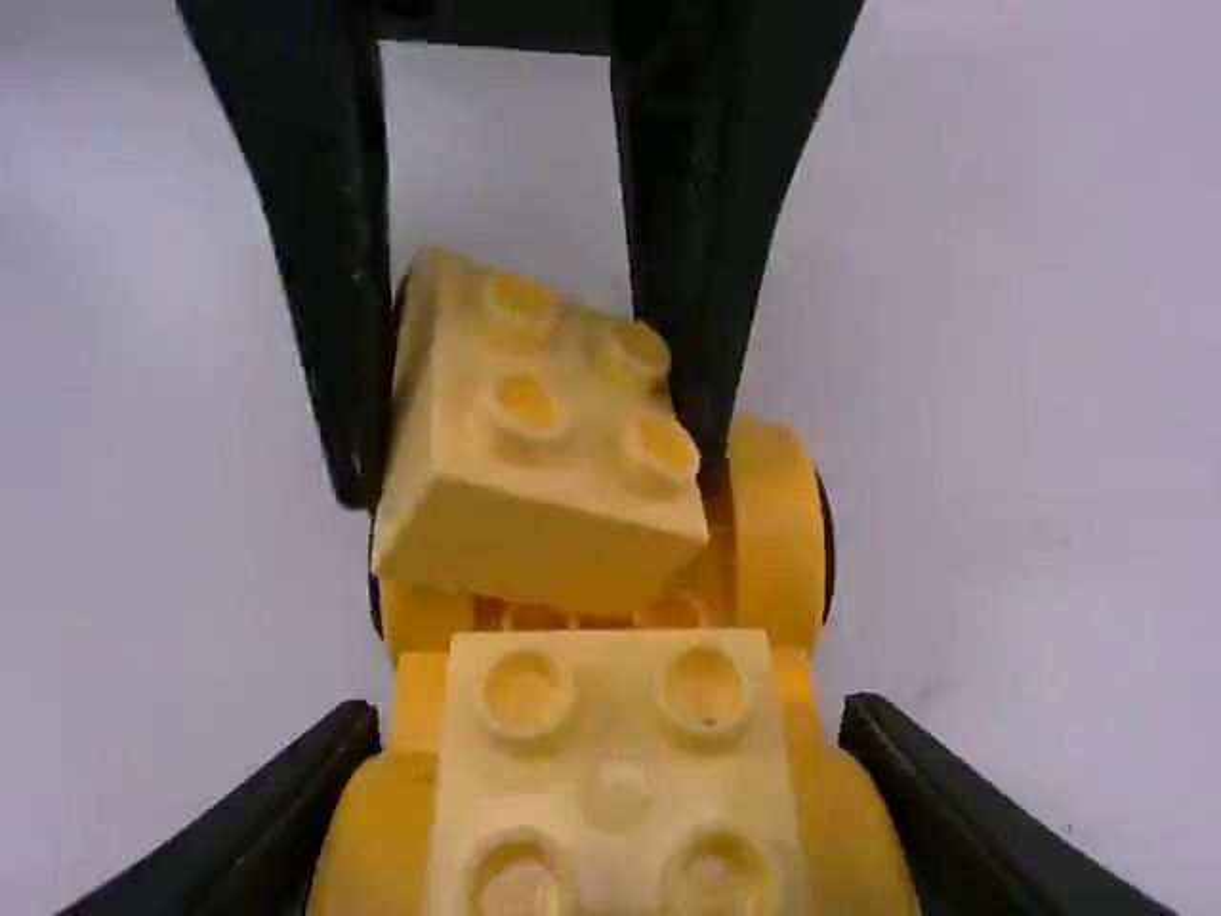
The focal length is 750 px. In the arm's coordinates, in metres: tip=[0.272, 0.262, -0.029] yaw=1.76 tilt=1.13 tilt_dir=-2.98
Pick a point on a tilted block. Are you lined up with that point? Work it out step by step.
Tilted block: at (531, 430)
Where the gripper would land if lowered straight down: (618, 741)
Offset right in the image ≈ -0.011 m
Offset up in the image ≈ 0.019 m
Image right, in the arm's axes = (cos(yaw), sin(yaw)) = (cos(1.76), sin(1.76)) = (-0.188, 0.982)
Image up, in the arm's axes = (-sin(yaw), cos(yaw)) = (-0.982, -0.188)
Move = offset right · image right + offset up · image up = -0.011 · (-0.188, 0.982) + 0.019 · (-0.982, -0.188) = (-0.017, -0.014) m
New position = tip + move = (0.272, 0.262) + (-0.017, -0.014) = (0.255, 0.248) m
Length of the move = √((-0.017)² + (-0.014)²) = 0.022 m
Lined up (within 0.02 m)? 0.022 ≥ 0.02, so no
